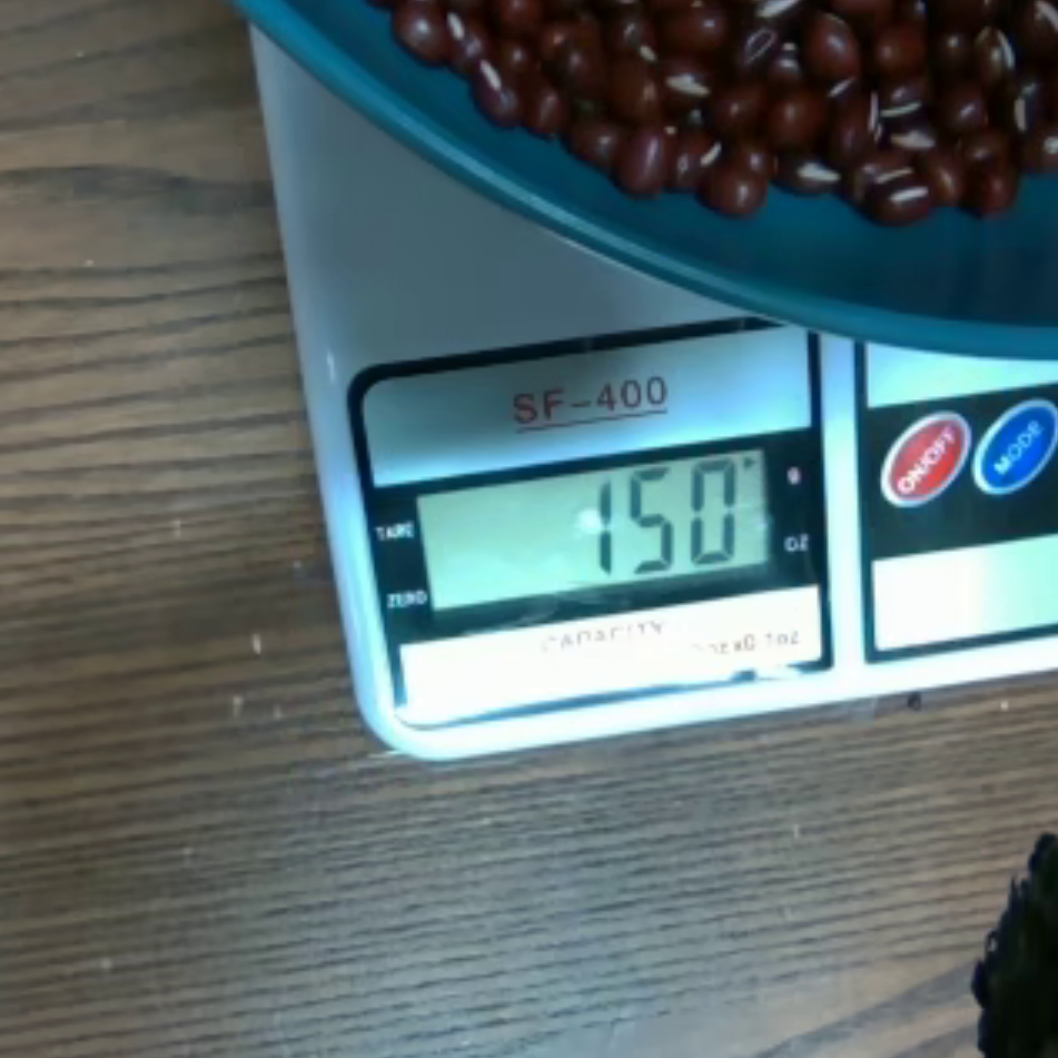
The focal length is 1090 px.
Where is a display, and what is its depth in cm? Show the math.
Pixel: (602, 529)
Endpoints: (426, 554), (767, 506)
Span in the image = sqrt((767 - 426)^2 + (554 - 506)^2) = 344 px
True span: about 5.2 cm
Depth = focal length * true span / span in the image = 1090 * 5.2 / 344 = 16.5 cm
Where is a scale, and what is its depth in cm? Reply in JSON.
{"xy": [695, 512], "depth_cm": 16.3}
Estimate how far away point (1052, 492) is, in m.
0.166
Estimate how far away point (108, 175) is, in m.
0.167
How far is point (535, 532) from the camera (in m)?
0.162
